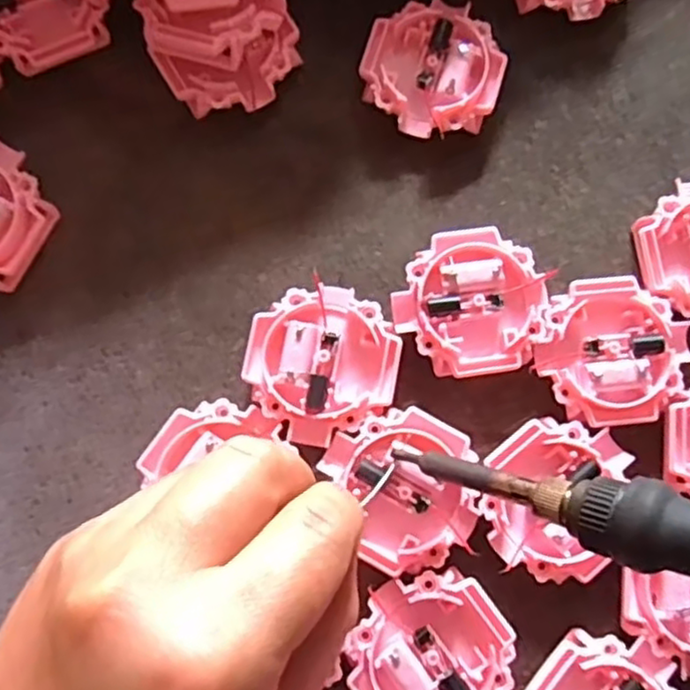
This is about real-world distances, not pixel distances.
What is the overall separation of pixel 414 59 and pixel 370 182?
0.049 m

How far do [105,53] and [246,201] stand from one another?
8.1 centimetres

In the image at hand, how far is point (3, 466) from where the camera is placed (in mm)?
257

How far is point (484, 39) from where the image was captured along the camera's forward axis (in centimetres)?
26.2

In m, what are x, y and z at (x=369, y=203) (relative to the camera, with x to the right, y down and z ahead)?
(0.010, -0.054, 0.268)

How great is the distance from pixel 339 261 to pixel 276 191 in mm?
37

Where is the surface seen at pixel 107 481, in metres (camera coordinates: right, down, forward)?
(-0.082, 0.048, 0.253)

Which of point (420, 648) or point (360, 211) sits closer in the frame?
point (420, 648)

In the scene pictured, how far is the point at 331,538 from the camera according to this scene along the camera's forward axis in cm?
17.0

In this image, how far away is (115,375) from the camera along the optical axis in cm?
26.0

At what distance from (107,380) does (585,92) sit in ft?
0.707

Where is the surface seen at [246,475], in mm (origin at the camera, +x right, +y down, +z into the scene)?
(-24, 33, 177)

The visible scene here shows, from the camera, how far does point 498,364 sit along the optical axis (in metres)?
0.241

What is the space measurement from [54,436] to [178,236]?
8.5 centimetres

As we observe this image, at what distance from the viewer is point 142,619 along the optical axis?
0.150 m

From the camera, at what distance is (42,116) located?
0.281m

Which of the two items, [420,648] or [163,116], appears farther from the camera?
[163,116]

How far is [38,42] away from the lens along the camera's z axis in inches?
10.56

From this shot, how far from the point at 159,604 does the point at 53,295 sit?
153 millimetres

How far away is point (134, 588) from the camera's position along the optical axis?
6.06 inches

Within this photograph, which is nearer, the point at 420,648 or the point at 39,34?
the point at 420,648
